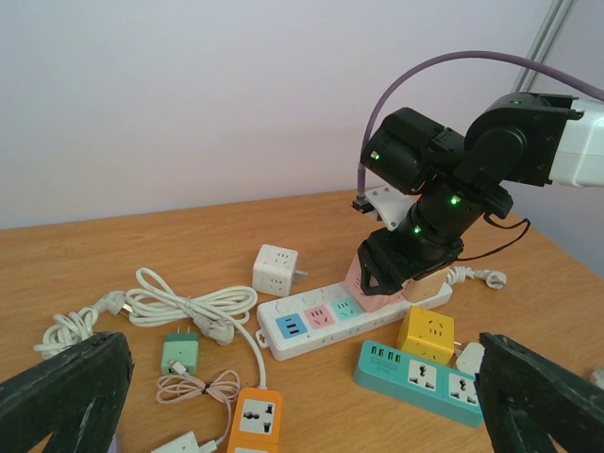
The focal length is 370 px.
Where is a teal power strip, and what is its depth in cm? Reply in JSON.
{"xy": [435, 387], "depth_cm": 43.9}
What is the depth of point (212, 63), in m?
0.574
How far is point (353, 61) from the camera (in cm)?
65.9
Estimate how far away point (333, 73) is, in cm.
65.9
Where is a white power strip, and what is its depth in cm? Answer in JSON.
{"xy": [300, 323], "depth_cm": 49.2}
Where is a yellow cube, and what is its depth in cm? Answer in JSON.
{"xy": [427, 335], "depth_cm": 46.3}
